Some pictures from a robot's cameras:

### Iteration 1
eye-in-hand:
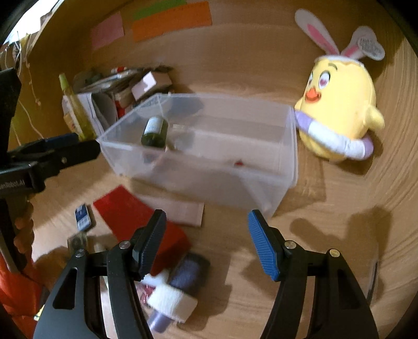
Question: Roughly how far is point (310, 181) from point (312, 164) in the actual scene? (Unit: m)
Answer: 0.041

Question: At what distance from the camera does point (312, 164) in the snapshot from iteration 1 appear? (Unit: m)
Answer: 0.223

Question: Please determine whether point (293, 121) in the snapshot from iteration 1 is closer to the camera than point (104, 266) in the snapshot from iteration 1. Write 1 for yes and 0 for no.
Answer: 0


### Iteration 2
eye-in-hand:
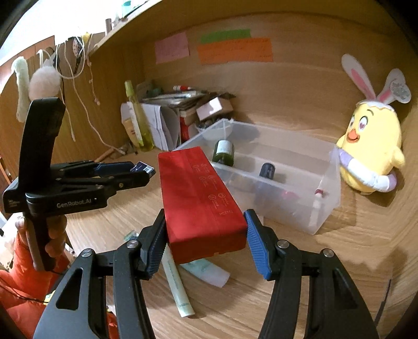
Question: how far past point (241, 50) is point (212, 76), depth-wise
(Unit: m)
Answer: 0.087

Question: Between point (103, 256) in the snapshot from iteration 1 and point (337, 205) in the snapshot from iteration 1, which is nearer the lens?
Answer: point (103, 256) in the snapshot from iteration 1

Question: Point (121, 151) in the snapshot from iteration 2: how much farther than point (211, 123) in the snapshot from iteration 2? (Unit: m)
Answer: 0.063


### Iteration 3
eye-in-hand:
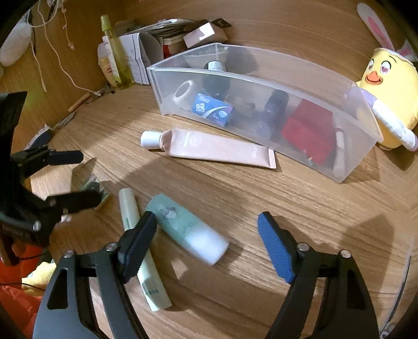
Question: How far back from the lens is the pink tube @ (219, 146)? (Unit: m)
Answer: 0.160

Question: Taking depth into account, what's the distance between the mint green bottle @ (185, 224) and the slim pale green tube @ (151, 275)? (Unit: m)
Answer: 0.046

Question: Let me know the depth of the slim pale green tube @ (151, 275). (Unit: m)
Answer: 0.089

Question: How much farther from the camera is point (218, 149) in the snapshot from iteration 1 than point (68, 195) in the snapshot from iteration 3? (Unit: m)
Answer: 0.172

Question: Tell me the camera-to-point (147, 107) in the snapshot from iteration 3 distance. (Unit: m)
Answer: 0.246

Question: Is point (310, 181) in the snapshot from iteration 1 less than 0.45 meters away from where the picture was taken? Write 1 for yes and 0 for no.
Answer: 1

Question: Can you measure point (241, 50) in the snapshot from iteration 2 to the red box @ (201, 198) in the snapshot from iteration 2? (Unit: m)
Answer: 0.385

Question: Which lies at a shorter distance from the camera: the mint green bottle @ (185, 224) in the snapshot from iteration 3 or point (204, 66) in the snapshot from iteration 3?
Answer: mint green bottle @ (185, 224) in the snapshot from iteration 3

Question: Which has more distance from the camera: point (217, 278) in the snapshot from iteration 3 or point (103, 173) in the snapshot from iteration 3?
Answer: point (103, 173) in the snapshot from iteration 3

